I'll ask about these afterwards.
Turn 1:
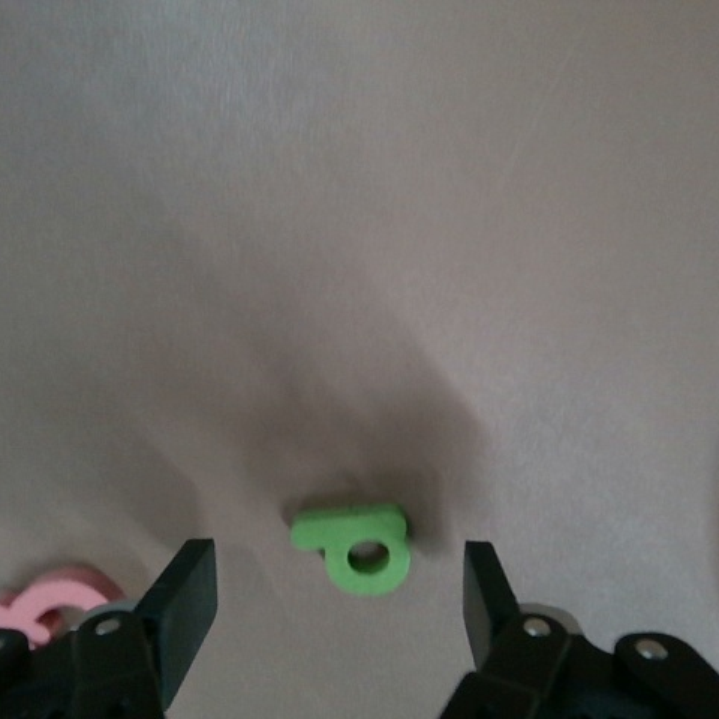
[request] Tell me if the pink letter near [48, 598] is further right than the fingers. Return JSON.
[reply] {"result": false}
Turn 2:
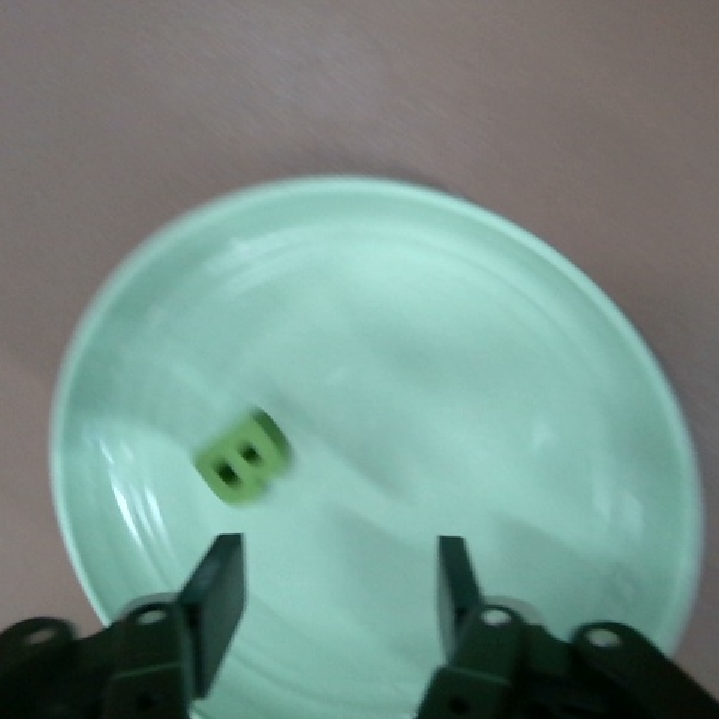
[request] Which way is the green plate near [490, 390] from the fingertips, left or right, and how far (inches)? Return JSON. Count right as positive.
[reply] {"right_in": 1.8}
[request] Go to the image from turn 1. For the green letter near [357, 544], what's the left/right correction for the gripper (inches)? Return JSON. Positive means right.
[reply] {"right_in": 0.2}
